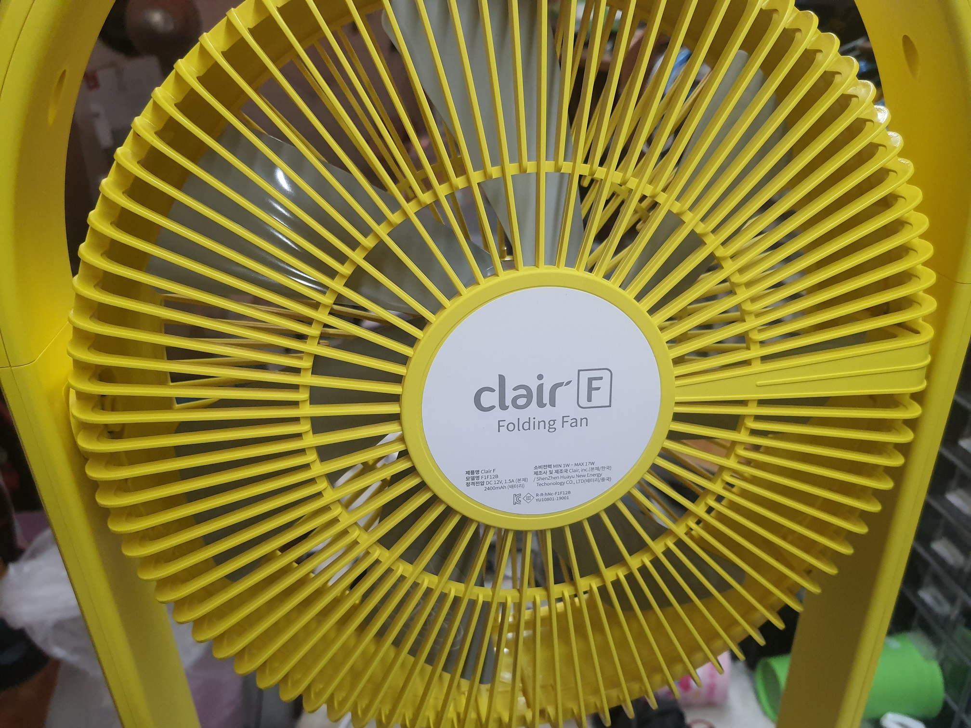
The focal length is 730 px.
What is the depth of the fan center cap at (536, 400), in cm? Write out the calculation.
Edge pixels: (400, 400), (673, 398)
Physical size ≈ 10.2 cm
Size in the image = √((673 - 400)² + (400 - 398)²) = 273 px
Depth = focal length × physical size / size in the image = 730 × 10.2 / 273 = 27.3 cm
